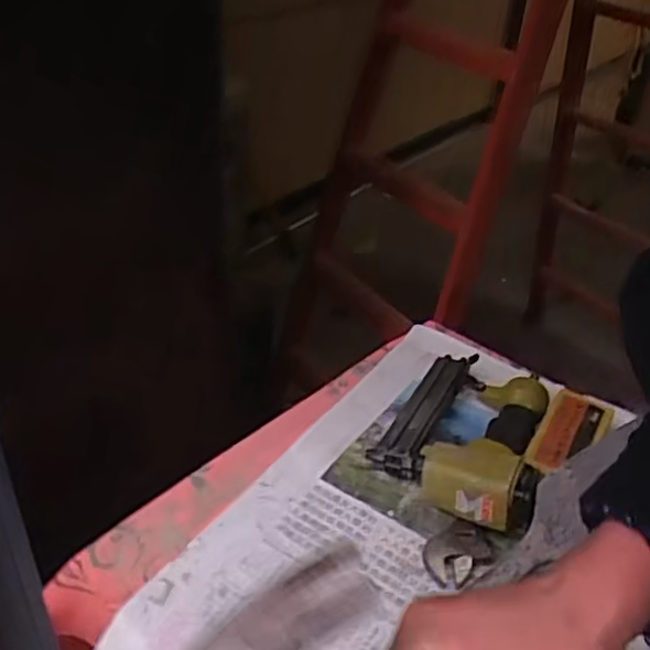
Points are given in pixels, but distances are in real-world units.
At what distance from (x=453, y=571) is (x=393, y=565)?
5.7cm

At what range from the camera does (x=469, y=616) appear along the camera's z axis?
0.334 metres

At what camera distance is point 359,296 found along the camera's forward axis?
1735mm

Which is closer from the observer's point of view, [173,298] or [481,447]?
[481,447]

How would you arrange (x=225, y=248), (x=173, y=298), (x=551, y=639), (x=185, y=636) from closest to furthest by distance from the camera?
(x=551, y=639), (x=185, y=636), (x=173, y=298), (x=225, y=248)

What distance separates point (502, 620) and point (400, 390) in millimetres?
589

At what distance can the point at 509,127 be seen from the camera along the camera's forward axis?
1532 millimetres

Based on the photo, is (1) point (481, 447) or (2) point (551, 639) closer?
(2) point (551, 639)

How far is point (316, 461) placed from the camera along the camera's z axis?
2.600 feet

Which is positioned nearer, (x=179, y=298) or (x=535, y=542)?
(x=535, y=542)

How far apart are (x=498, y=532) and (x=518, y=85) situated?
3.217ft

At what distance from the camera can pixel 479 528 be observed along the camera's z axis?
0.710 metres

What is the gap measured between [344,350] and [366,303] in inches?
5.09

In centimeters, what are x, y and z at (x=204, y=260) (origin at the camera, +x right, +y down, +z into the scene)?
(-27.8, -14.8, 164.3)

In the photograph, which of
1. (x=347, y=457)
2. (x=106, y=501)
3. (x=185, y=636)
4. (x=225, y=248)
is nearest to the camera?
(x=185, y=636)

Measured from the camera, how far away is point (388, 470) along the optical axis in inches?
30.18

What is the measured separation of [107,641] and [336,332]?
1.165 meters

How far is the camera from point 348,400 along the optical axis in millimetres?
885

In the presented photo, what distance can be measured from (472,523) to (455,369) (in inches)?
9.34

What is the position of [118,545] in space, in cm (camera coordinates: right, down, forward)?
(-19.6, 20.9, 67.9)

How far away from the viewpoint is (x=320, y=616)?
0.248 m

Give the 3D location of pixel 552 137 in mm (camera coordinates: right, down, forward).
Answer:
(794, -656, 2506)

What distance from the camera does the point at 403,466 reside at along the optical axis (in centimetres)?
75.4
